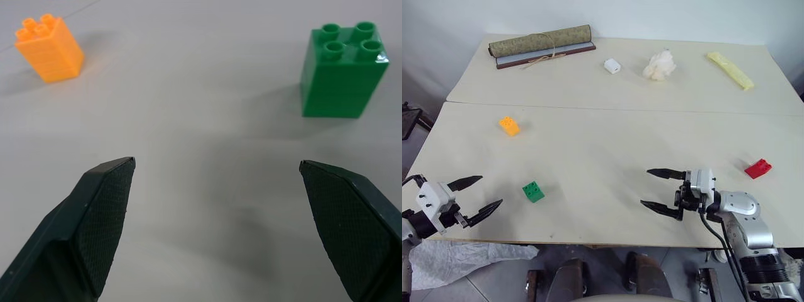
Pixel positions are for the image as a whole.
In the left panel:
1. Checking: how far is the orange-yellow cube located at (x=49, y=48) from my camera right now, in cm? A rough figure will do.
The camera is 19 cm from the orange-yellow cube located at (x=49, y=48).
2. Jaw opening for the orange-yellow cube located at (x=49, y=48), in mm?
Looks like 42 mm.
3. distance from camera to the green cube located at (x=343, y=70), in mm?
Looks like 121 mm.
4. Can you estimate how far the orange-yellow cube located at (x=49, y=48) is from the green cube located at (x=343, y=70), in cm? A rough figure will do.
21 cm or so.
